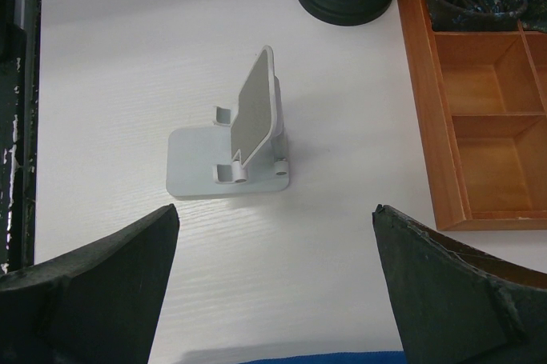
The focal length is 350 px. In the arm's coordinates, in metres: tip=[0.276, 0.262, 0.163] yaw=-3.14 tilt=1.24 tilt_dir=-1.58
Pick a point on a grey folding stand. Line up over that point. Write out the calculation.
Grey folding stand: at (251, 148)
Spot straight below the gripper: (272, 256)
Gap right in the picture ≈ -0.015 m
Gap up in the picture ≈ 0.061 m
Picture right, in the arm's axes = (cos(yaw), sin(yaw)) = (cos(-3.14), sin(-3.14)) = (-1.000, -0.002)
Picture up, in the arm's axes = (-sin(yaw), cos(yaw)) = (0.002, -1.000)
Move = gap right × picture right + gap up × picture up = -0.015 × (-1.000, -0.002) + 0.061 × (0.002, -1.000) = (0.015, -0.061) m
Target = tip + move = (0.276, 0.262) + (0.015, -0.061) = (0.291, 0.201) m
Length of the move = √(0.015² + (-0.061)²) = 0.063 m
Lined up before the move (within 0.02 m)? 0.063 ≥ 0.02, so no
